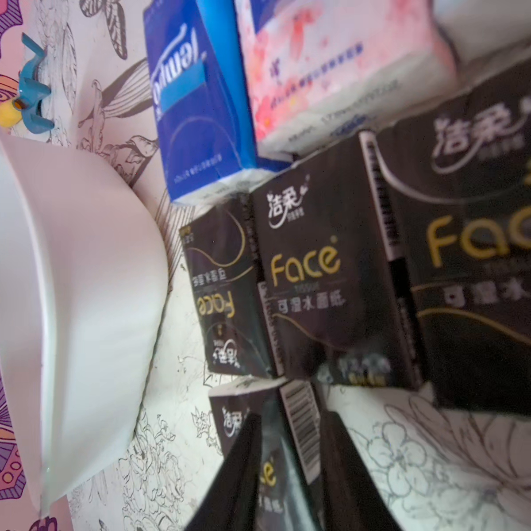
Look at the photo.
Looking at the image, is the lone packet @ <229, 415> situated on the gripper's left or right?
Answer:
left
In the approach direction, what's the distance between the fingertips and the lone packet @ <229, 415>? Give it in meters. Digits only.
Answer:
0.014
